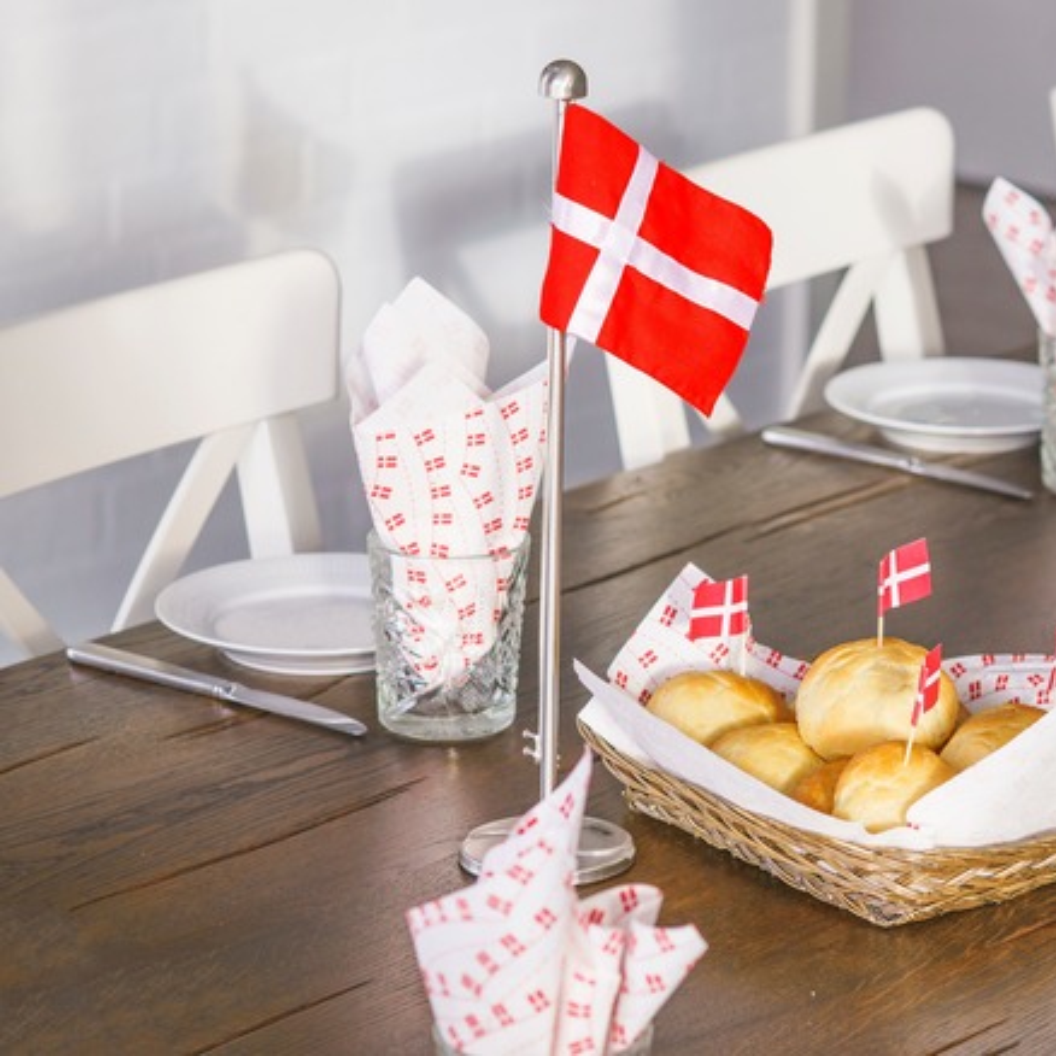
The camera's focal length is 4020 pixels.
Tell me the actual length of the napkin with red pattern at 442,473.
Best guess, 0.24m.
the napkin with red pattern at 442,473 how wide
Just about 0.10m.
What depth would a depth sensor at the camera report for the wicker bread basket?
It's 2.16m away.
